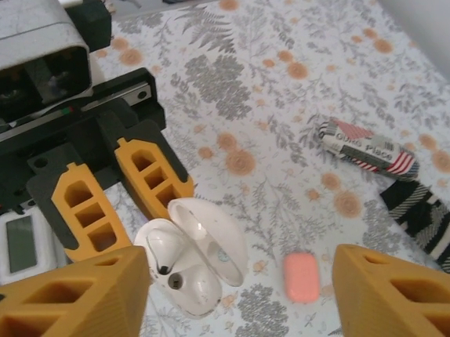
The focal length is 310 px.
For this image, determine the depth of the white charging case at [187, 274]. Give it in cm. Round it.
roughly 13 centimeters
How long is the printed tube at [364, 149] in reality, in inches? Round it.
roughly 6 inches
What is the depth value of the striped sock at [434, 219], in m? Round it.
roughly 0.45 meters
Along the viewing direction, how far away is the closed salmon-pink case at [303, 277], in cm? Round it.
roughly 39 centimeters
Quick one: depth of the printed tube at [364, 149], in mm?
roughly 470 millimeters
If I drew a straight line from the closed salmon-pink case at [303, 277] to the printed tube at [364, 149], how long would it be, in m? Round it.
roughly 0.21 meters
